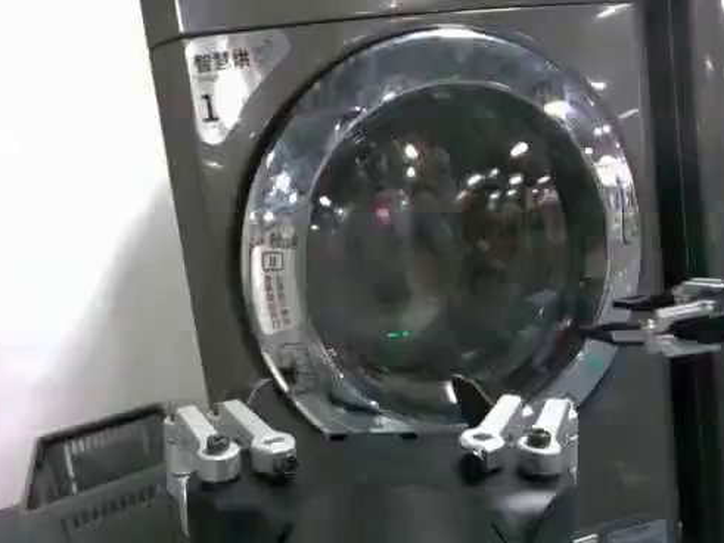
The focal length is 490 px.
From the camera's viewpoint, is the point at column 34, row 112 closer in than the point at column 362, row 92?
1: Yes 2: No
2
For this image, is the point at column 72, row 145 less than 280 centimeters away from the camera?
1: No 2: Yes
2
From where the camera is, is the point at column 289, row 64 the more distant one compared to the point at column 58, row 337?
1: Yes 2: No
2
is the point at column 507, row 180 further away than 88 centimeters from cam
1: Yes 2: No
2
how far away is the point at column 58, row 337 from the point at column 72, row 145
1: 106.6 centimeters 2: 11.3 centimeters 3: 23.9 centimeters 4: 50.5 centimeters
4
distance from camera to the point at column 422, row 55?
1: 171.3 centimeters 2: 84.6 centimeters 3: 59.5 centimeters 4: 120.4 centimeters
3
Find the distance between the point at column 507, row 180 and the point at column 34, row 112.
1: 119.8 centimeters 2: 30.4 centimeters 3: 60.3 centimeters 4: 15.3 centimeters
1
In the actual world, the point at column 362, row 92 is how far from the point at column 422, row 55?
1: 8.7 centimeters 2: 18.7 centimeters 3: 85.7 centimeters 4: 40.0 centimeters
1
